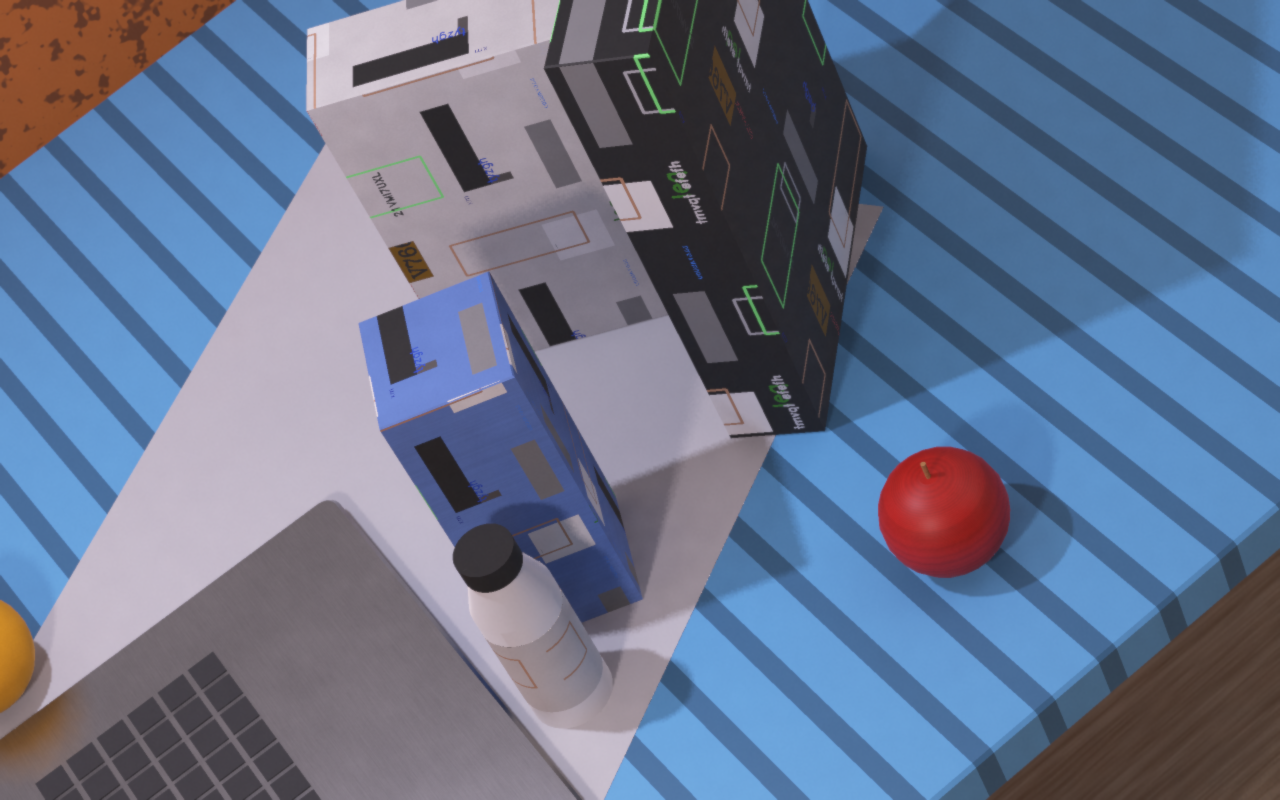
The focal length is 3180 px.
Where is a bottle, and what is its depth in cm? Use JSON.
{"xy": [532, 628], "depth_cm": 147.7}
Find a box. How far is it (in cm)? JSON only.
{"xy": [475, 161], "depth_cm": 158.7}
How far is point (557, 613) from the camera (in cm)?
148.6
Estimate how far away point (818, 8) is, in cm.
179.0
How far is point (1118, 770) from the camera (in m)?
2.307
